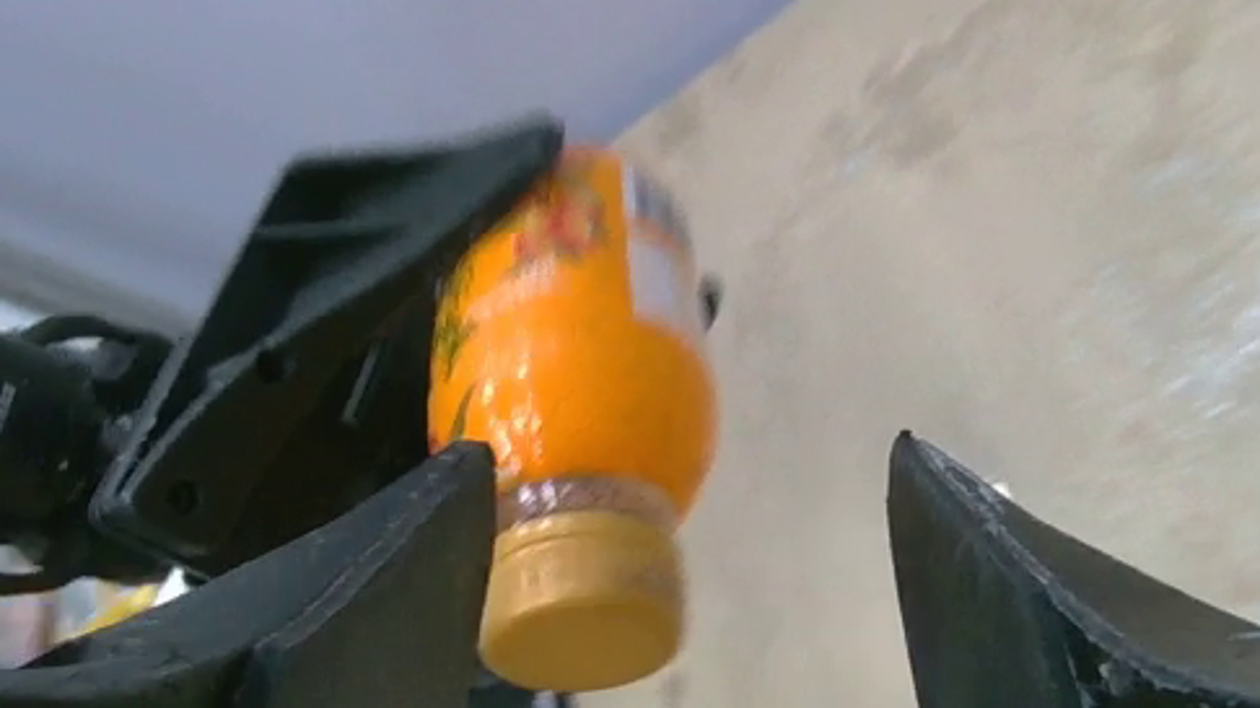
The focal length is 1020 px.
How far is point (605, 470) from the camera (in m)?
0.20
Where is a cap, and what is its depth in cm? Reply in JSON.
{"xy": [582, 615], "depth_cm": 18.3}
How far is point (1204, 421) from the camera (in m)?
0.41
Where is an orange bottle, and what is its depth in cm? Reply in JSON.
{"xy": [569, 366], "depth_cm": 20.2}
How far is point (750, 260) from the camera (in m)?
0.61
